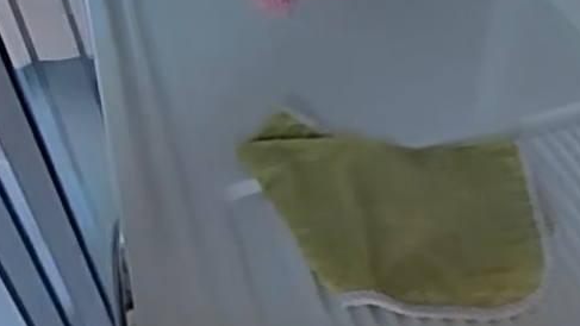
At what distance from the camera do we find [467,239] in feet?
1.913

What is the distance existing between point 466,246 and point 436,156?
0.106 meters

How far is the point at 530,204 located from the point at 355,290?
0.169 m

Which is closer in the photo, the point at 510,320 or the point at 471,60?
the point at 510,320

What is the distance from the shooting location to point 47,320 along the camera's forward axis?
4.964 feet

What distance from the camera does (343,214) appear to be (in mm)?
599

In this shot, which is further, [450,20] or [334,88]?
[334,88]

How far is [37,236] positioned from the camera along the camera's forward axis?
4.579 ft

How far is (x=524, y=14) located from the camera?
0.962 m

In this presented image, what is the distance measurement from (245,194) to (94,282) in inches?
34.32

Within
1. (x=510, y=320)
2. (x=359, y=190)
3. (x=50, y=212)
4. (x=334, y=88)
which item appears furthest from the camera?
(x=50, y=212)

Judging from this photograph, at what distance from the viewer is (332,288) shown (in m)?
0.552

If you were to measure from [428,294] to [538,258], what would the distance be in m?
0.085

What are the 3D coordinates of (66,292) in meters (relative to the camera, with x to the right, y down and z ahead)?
(-0.396, 0.230, 1.461)

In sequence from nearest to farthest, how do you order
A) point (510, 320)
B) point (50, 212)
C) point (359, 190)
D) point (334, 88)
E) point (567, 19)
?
1. point (510, 320)
2. point (359, 190)
3. point (567, 19)
4. point (334, 88)
5. point (50, 212)

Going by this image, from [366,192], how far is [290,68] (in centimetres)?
50.0

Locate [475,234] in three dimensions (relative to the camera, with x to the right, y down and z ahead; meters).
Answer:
(0.142, 0.055, 0.585)

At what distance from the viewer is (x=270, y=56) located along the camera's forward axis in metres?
1.084

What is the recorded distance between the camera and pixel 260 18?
3.420ft

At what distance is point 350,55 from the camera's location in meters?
1.061

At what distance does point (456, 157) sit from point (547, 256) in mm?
129

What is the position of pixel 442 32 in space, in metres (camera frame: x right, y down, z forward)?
(0.203, -0.174, 1.016)

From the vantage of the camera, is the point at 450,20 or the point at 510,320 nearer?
the point at 510,320
